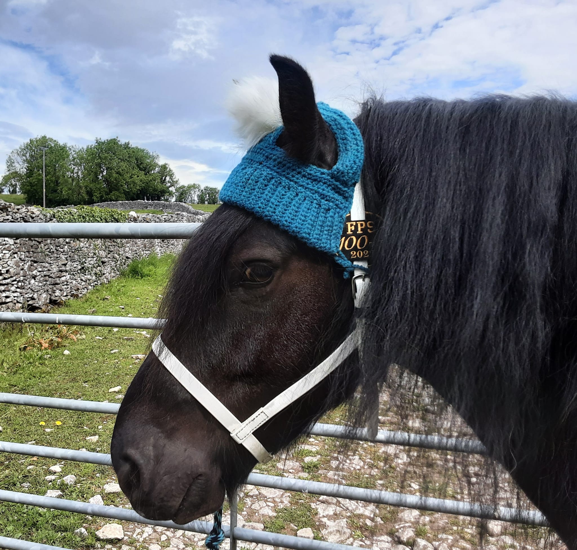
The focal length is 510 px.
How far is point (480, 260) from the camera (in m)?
0.591
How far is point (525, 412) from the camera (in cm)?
63.3
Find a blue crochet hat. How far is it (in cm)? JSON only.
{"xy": [301, 186], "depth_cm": 64.3}
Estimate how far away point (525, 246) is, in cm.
58.1
